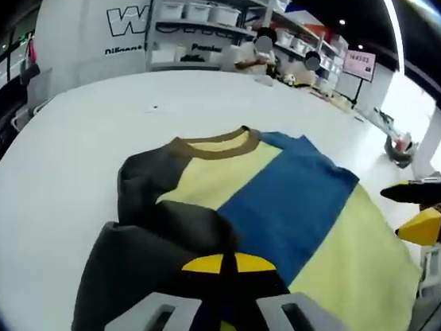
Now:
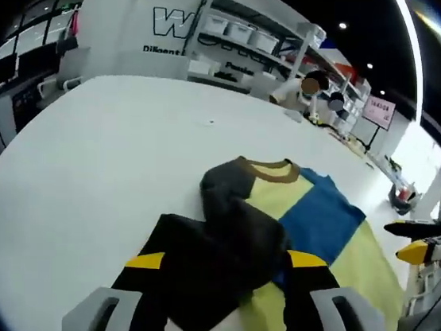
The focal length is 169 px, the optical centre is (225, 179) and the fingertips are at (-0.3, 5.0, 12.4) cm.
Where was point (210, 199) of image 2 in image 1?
[125, 195]
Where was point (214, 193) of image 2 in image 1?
[127, 187]
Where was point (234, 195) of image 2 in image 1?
[152, 189]
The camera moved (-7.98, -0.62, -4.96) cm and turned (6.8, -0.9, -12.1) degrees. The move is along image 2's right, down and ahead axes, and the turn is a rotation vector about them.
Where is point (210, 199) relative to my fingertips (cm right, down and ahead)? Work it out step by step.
Same point in image 1: (125, 195)
Lens distortion: too large to triangulate
Depth ≈ 17.0 cm
Right of the camera = (x - centre x) × depth / focal length = (210 - 225) × 17.0 / 169 = -1.5 cm
Down from the camera = (y - centre y) × depth / focal length = (199 - 179) × 17.0 / 169 = 2.0 cm
Offset = (right, down, depth) - fingertips = (-1.5, 2.0, 17.0) - (-0.3, 5.0, 12.4) = (-1.2, -3.0, 4.6) cm
Would the fingertips close on that exact spot? no
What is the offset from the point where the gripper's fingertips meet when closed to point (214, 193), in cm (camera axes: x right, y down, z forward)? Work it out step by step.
Same point in image 1: (127, 187)
Lens distortion: too large to triangulate
Depth ≈ 17.4 cm
Right of the camera = (x - centre x) × depth / focal length = (214 - 225) × 17.4 / 169 = -1.1 cm
Down from the camera = (y - centre y) × depth / focal length = (193 - 179) × 17.4 / 169 = 1.4 cm
Offset = (right, down, depth) - fingertips = (-1.1, 1.4, 17.4) - (-0.3, 5.0, 12.4) = (-0.8, -3.6, 5.0) cm
Would the fingertips close on that exact spot? no
